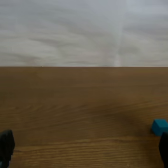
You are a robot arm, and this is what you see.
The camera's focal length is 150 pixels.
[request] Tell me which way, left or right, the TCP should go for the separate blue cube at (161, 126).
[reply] right
